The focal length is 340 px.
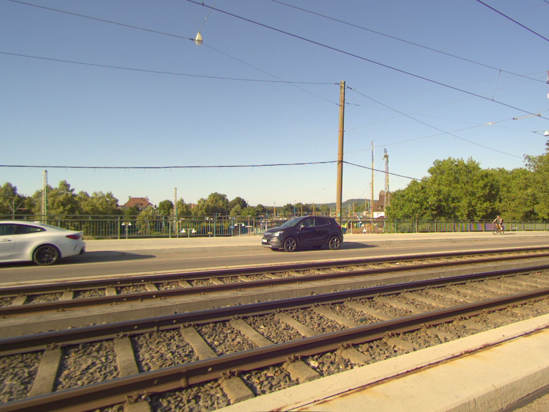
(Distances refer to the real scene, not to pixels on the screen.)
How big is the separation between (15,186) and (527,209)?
101 meters

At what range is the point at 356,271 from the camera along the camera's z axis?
768 cm

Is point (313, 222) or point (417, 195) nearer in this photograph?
point (313, 222)

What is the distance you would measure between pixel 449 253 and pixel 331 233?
20.3ft

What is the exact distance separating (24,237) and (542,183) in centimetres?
6452

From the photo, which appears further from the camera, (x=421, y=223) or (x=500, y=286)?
(x=421, y=223)

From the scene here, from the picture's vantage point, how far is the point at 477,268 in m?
8.37

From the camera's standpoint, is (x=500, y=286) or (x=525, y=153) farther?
(x=525, y=153)

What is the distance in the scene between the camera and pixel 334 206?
84.4 ft

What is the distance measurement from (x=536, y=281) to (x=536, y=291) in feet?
6.29

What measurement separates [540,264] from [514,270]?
151 cm

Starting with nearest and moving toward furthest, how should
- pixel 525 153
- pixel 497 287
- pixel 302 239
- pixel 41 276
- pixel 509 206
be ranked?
pixel 497 287
pixel 41 276
pixel 302 239
pixel 509 206
pixel 525 153

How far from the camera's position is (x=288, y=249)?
50.8 feet

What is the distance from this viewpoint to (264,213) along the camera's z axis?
22.3 m

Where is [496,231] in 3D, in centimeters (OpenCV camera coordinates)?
(2058, 229, 3011)

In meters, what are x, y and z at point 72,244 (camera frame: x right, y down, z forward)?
(-6.74, 1.24, 11.74)

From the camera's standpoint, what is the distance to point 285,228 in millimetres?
15640

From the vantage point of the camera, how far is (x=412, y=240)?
22.3 meters

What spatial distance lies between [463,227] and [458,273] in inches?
1122

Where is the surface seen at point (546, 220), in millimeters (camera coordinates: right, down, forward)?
(34166, 1740, 40504)

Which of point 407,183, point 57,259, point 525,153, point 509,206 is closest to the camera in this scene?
point 57,259

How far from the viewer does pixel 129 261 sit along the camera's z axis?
11.5m

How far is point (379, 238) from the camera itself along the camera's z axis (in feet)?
68.7
